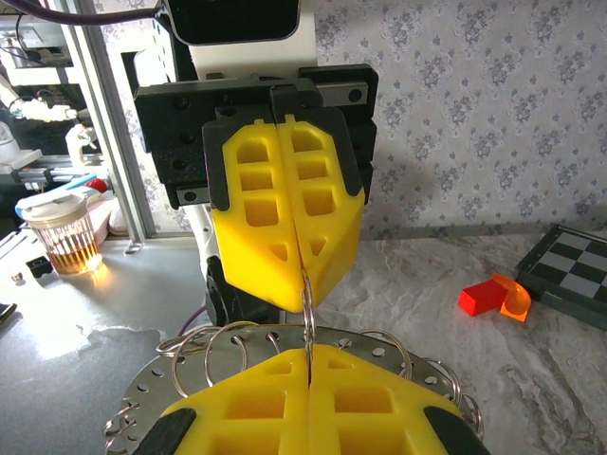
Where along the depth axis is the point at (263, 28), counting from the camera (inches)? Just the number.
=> 5.1
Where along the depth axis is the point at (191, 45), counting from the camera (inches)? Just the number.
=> 5.4
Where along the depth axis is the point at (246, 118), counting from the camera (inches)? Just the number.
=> 5.3
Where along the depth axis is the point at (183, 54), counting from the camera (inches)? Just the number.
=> 9.4
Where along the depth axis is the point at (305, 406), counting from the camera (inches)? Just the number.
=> 2.5
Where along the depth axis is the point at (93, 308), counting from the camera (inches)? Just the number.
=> 22.2
